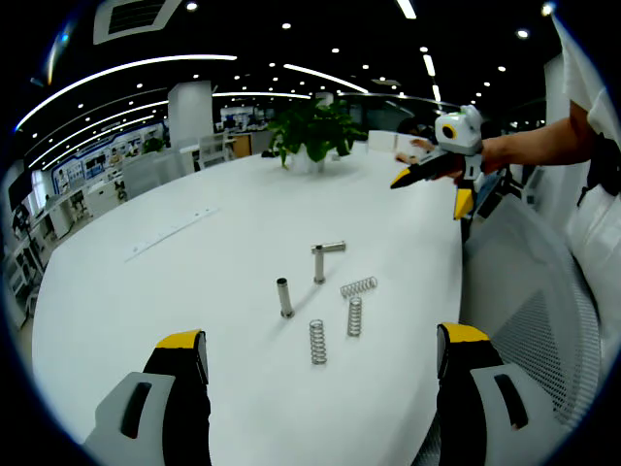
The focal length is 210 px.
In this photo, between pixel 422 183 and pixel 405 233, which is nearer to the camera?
pixel 405 233

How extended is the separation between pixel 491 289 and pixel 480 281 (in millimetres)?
38

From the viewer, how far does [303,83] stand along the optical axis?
5.148 m

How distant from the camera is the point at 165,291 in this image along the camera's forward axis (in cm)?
25.9

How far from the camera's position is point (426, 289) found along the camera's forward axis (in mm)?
276

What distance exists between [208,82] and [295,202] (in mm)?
5995

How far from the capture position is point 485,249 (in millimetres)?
306

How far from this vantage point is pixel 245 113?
5.367m

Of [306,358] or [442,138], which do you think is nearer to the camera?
[306,358]

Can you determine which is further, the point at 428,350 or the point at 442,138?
the point at 442,138

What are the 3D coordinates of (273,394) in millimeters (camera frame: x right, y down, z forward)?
(-45, 157, 156)

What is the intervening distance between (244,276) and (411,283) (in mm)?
262

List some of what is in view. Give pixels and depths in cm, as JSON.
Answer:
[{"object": "pins", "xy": [283, 298], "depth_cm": 22.3}]

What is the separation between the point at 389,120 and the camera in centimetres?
500.4

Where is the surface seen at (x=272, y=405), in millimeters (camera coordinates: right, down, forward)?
(-45, 163, 145)

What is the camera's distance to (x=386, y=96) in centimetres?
471.9

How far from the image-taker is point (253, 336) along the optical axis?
0.216 m

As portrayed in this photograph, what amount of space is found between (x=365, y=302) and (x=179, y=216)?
0.532m
